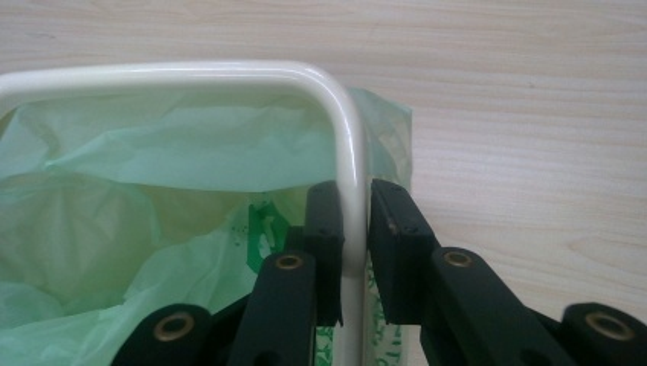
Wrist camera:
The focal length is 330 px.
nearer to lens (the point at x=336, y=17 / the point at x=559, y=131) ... The point at x=559, y=131
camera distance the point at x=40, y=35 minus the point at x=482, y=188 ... 3.4 inches
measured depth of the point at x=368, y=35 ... 11.0 inches
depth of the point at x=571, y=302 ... 8.8 inches
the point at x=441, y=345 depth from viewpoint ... 2.5 inches
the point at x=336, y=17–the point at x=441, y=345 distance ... 11.2 inches
